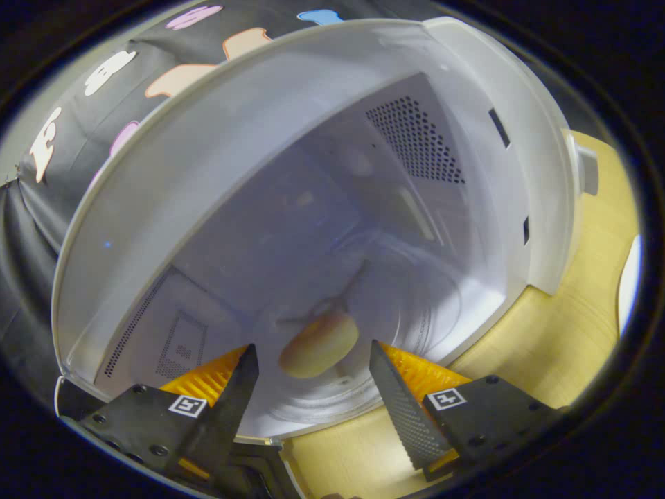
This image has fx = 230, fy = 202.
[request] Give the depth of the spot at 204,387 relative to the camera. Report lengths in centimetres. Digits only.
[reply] 7.1
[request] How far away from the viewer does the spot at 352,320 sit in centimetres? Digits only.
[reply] 21.5
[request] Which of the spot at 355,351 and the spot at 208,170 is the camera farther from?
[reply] spot at 355,351
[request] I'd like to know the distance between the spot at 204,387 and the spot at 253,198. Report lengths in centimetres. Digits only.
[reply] 27.0
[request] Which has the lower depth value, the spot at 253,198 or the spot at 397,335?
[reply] spot at 397,335
